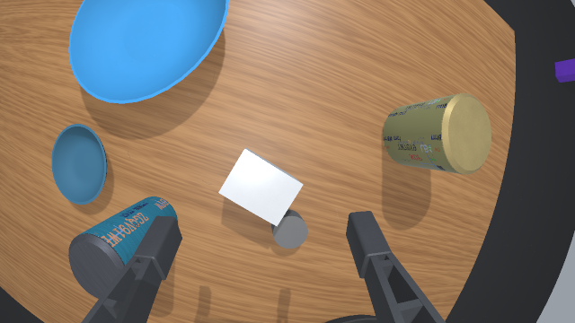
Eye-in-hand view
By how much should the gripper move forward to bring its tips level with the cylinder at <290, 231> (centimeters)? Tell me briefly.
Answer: About 10.9 cm.
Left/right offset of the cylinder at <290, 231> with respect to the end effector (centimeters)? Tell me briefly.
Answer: 1.9 cm to the right, approximately.
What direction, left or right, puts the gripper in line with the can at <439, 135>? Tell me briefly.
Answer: Pretty sure it's right.
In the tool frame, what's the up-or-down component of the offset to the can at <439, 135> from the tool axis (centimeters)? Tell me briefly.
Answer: Moving 1.4 cm up aligns it.
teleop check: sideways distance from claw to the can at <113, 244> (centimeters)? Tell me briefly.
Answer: Roughly 10.1 cm to the left for the can at <113, 244>.
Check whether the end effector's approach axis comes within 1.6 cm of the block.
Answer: No.
